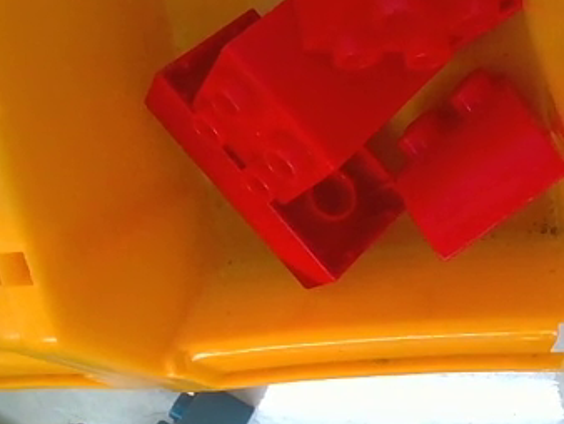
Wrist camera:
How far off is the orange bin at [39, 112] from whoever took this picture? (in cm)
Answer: about 13.4 centimetres
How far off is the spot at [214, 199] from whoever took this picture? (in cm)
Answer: about 19.8 centimetres
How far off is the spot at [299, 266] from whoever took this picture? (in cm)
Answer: about 16.5 centimetres
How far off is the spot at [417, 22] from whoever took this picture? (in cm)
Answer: about 12.0 centimetres
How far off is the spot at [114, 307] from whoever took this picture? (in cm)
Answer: about 14.9 centimetres
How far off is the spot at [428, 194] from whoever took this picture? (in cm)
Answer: about 13.6 centimetres
